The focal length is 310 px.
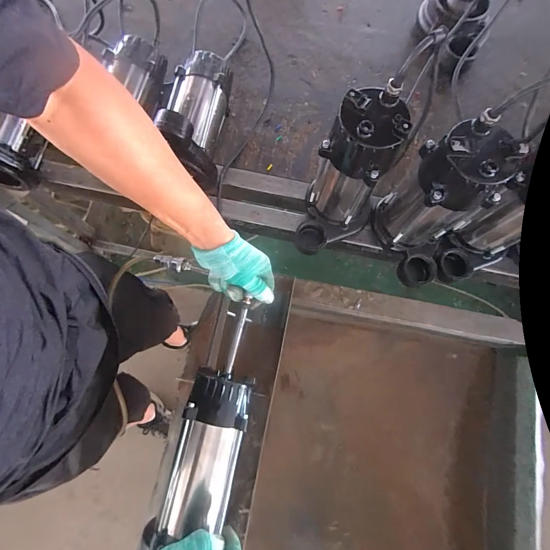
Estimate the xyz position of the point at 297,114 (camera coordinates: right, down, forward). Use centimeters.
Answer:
(4.5, -32.7, 63.5)

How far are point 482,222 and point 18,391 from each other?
0.631 meters

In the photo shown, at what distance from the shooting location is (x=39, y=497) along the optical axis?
112.9cm

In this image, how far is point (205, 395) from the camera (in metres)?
0.420

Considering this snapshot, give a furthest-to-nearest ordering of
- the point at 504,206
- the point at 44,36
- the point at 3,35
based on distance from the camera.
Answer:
the point at 504,206 → the point at 44,36 → the point at 3,35

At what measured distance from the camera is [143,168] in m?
0.353

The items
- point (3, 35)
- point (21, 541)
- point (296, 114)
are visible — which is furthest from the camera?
point (21, 541)

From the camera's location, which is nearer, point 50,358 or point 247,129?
point 50,358

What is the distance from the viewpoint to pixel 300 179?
60.1 centimetres

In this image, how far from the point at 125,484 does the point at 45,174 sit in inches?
43.73

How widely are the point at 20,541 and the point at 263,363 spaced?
4.369 feet

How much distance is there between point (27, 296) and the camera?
1.047 ft

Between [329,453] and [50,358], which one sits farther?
[329,453]

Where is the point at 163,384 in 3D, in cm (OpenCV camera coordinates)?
(-42.8, 42.0, 119.5)

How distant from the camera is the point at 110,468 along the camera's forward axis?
1.119 m

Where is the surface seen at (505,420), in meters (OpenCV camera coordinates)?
(0.427, 0.271, 0.580)

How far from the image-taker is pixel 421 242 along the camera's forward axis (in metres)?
0.526

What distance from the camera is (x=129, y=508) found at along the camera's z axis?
1141 millimetres

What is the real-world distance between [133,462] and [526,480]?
1156 millimetres

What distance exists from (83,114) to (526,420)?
0.749m

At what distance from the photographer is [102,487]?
1138 mm

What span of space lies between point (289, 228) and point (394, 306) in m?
0.233
